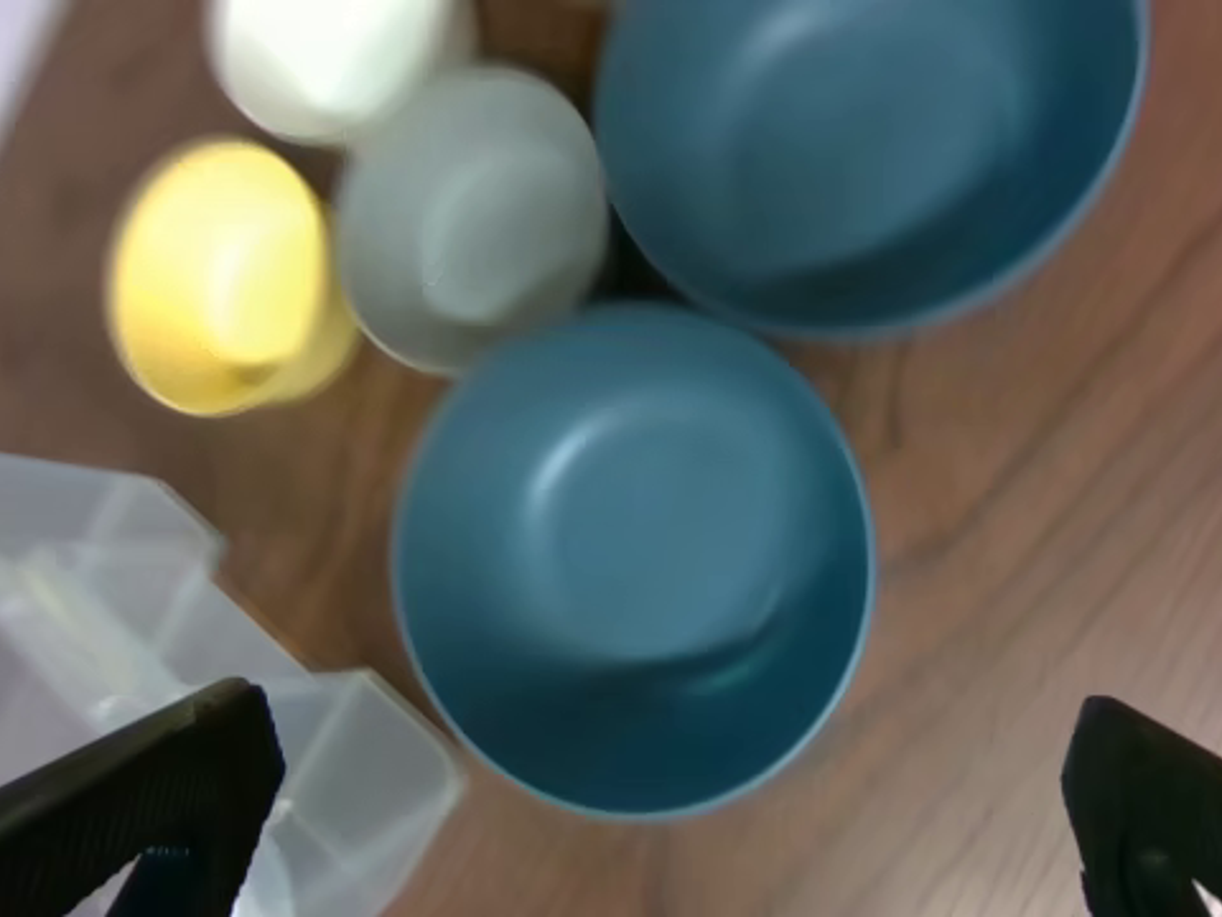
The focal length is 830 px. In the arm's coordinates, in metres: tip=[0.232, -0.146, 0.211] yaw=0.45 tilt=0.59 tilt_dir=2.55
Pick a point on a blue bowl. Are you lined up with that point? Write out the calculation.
Blue bowl: pixel (635, 556)
Going straight down, the gripper lands at: (840, 601)
Offset right in the picture ~ -0.085 m
Offset up in the picture ~ 0.011 m
Picture right, in the arm's axes = (cos(yaw), sin(yaw)) = (cos(0.45), sin(0.45)) = (0.900, 0.435)
Picture up, in the arm's axes = (-sin(yaw), cos(yaw)) = (-0.435, 0.900)
Move = offset right * picture right + offset up * picture up = -0.085 * (0.900, 0.435) + 0.011 * (-0.435, 0.900) = (-0.081, -0.027) m
Goal = tip + move = (0.232, -0.146) + (-0.081, -0.027) = (0.151, -0.173) m
Length of the move = sqrt((-0.081)**2 + (-0.027)**2) = 0.085 m
Lined up (within 0.02 m)? 0.085 >= 0.02, so no
